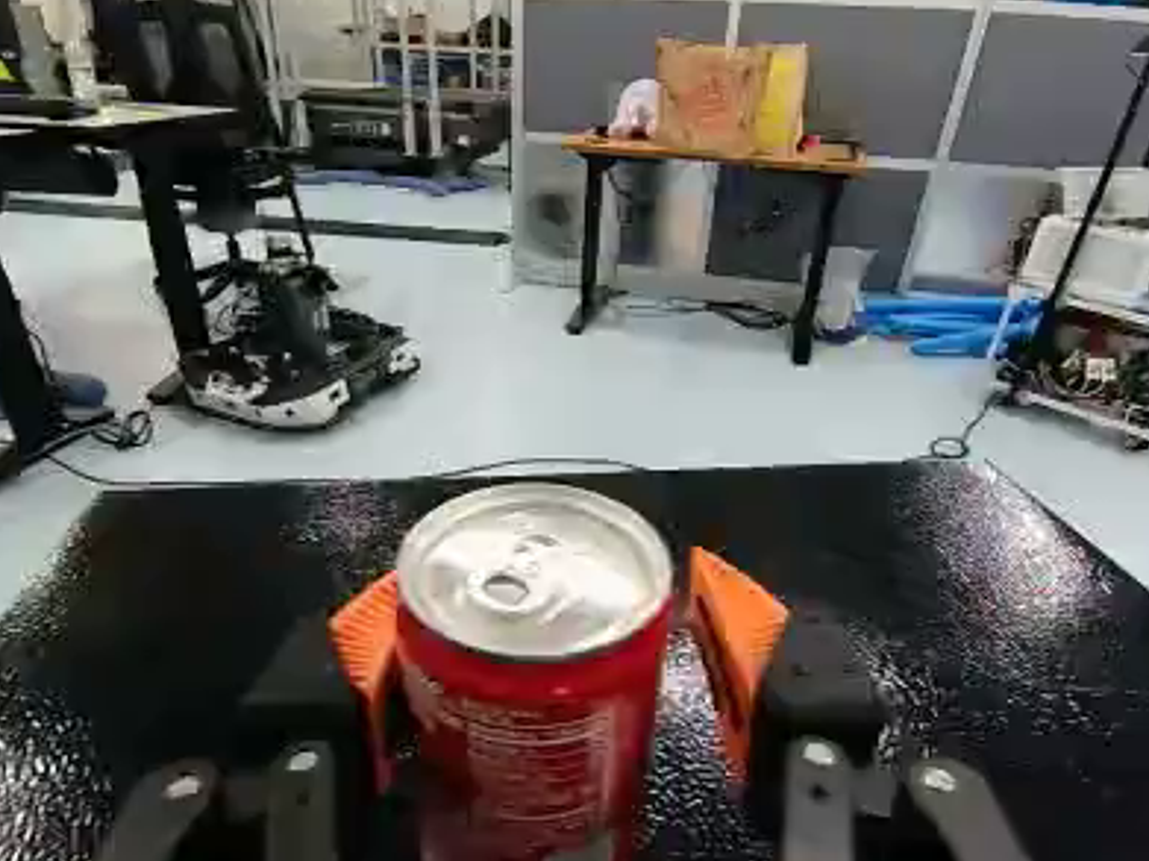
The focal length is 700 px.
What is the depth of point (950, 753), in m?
0.227
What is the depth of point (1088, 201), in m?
2.076
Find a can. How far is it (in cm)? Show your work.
Position in the image: (533, 583)
Endpoints: (415, 719), (653, 719)
Size in the image = 653 - 415 = 238 px
True size: about 4.7 cm
Depth = focal length * true size / size in the image = 700 * 4.7 / 238 = 13.8 cm
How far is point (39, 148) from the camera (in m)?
1.574
